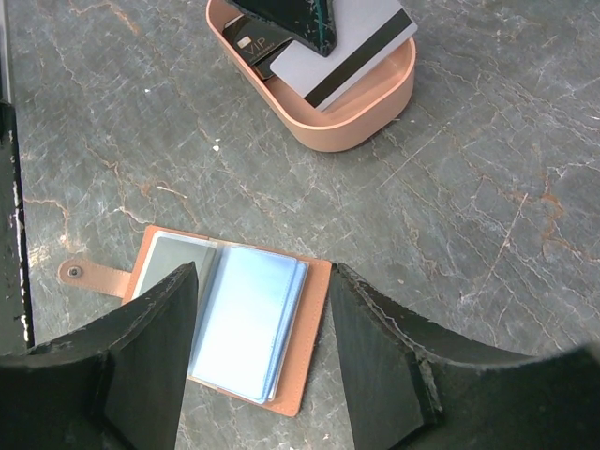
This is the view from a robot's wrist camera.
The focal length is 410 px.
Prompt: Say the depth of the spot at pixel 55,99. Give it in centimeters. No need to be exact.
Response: 42 cm

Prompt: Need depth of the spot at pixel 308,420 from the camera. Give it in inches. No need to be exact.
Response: 10 in

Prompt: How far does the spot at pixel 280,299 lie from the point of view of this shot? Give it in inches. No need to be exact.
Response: 11 in

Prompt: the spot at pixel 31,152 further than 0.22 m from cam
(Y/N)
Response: Y

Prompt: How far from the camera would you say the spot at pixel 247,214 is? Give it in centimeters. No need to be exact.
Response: 32 cm

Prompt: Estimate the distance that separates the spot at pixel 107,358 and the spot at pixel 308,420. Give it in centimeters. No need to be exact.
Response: 22 cm

